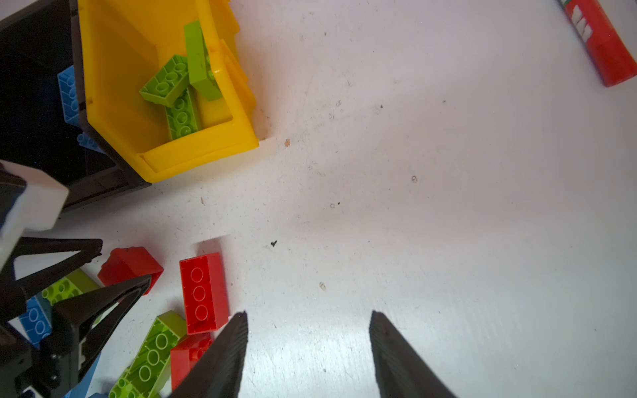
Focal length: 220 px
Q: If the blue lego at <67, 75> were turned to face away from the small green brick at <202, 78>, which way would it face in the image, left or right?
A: left
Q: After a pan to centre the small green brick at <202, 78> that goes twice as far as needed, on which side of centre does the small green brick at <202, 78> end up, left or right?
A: right
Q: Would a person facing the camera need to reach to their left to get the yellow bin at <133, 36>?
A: no
